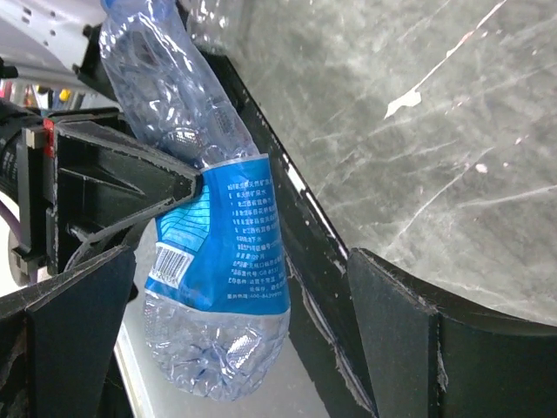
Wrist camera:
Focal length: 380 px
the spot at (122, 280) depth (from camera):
13.4 cm
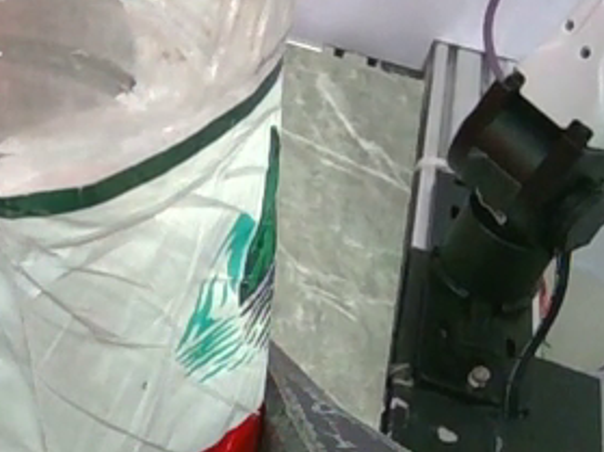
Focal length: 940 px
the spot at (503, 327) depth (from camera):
60.3 cm
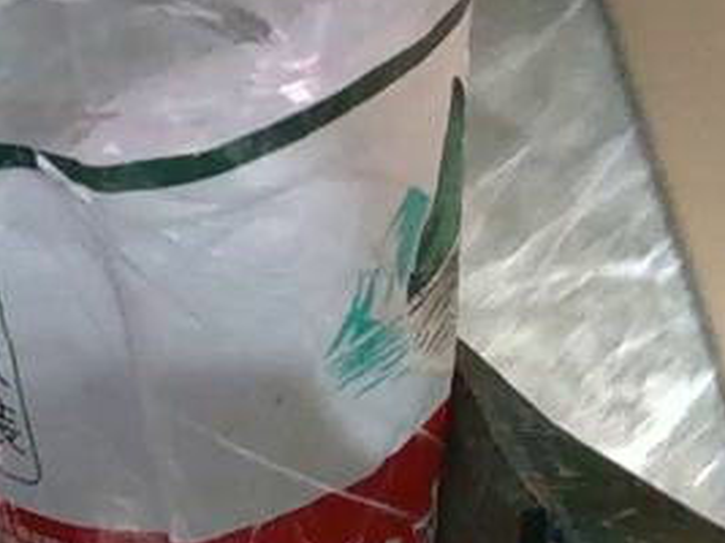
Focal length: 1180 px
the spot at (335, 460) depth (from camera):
10.5 cm
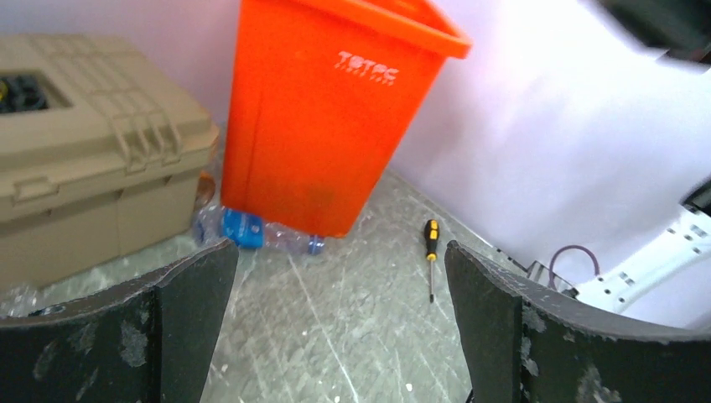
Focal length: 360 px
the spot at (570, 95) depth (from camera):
67.8 cm
